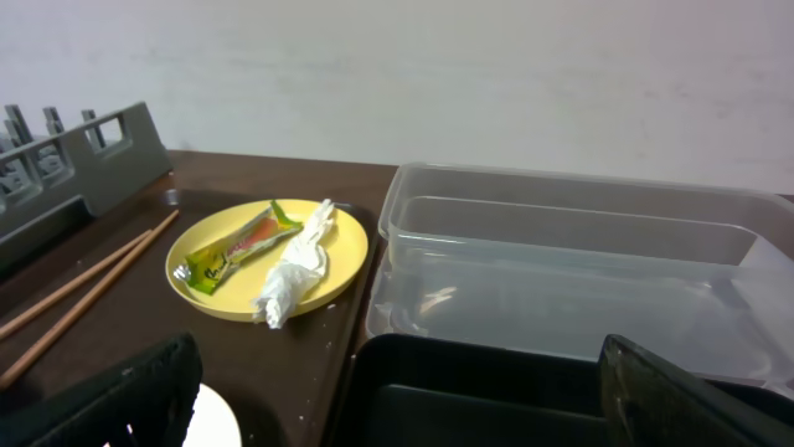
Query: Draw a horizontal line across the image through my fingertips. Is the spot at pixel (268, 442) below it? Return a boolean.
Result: True
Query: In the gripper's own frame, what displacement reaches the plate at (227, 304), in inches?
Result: left: 5.6, then down: 5.3, then forward: 8.1
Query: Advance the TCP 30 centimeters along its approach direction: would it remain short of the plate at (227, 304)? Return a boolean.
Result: False
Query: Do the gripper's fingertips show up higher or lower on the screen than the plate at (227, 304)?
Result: Lower
